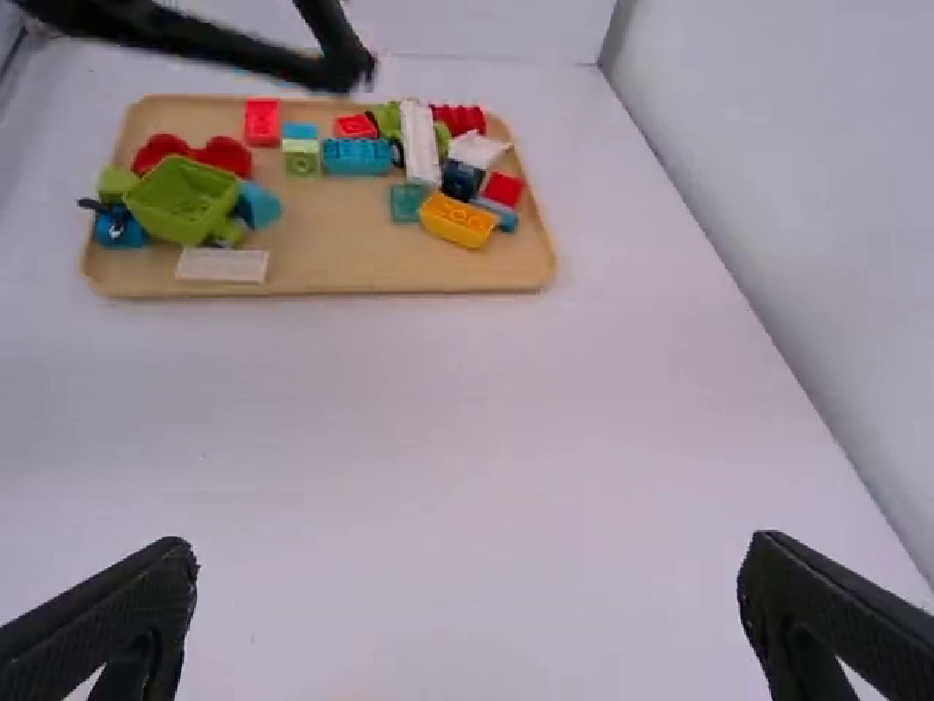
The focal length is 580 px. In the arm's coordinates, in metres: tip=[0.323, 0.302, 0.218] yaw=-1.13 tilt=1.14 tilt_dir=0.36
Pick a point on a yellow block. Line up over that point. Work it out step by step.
Yellow block: pixel (453, 219)
Where the gripper would land: below the picture
Error right in the picture: about 0.021 m
Error up in the picture: about 0.380 m
Picture right, in the arm's axes = (cos(yaw), sin(yaw)) = (cos(-1.13), sin(-1.13)) = (0.427, -0.904)
Picture up, in the arm's axes = (-sin(yaw), cos(yaw)) = (0.904, 0.427)
Move = error right * picture right + error up * picture up = 0.021 * (0.427, -0.904) + 0.380 * (0.904, 0.427) = (0.352, 0.143) m
Goal = tip + move = (0.323, 0.302) + (0.352, 0.143) = (0.675, 0.445) m
Length of the move = sqrt(0.352^2 + 0.143^2) = 0.380 m
Lined up already (within 0.02 m)? 0.380 >= 0.02, so no
